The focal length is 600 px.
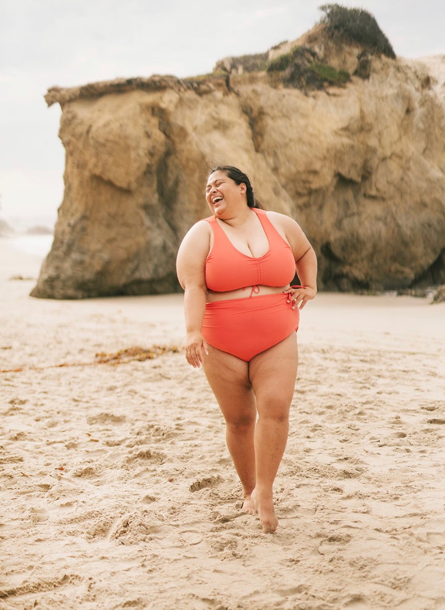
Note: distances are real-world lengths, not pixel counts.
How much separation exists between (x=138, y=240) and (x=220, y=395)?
875cm

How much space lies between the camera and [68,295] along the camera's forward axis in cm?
1130

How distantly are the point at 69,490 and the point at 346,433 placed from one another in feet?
5.83

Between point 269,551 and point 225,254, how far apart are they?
1.27 m

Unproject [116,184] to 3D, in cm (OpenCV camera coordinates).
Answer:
(-193, -219, 1097)

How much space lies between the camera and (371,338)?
274 inches

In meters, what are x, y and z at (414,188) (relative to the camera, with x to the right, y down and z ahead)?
(3.80, -2.31, 11.93)

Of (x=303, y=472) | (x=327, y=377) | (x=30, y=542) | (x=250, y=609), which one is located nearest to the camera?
(x=250, y=609)

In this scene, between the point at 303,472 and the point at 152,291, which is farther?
the point at 152,291

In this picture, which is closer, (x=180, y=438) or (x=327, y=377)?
(x=180, y=438)

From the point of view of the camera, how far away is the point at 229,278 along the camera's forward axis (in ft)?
8.79

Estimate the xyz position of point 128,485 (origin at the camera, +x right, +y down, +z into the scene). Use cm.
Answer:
(-50, 96, 321)

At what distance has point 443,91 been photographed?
1264cm

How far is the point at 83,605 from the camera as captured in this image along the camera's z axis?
2162 mm

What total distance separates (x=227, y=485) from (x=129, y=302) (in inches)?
312

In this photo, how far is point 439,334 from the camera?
6992 mm

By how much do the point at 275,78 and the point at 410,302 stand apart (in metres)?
5.19

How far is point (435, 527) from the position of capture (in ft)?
8.57

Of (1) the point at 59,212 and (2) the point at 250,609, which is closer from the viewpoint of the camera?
(2) the point at 250,609

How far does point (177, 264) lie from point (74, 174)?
9.10 metres

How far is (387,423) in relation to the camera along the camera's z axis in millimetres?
4039

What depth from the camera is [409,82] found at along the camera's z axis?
12305 mm

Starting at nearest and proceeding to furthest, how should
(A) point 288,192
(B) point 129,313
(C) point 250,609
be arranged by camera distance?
(C) point 250,609, (B) point 129,313, (A) point 288,192
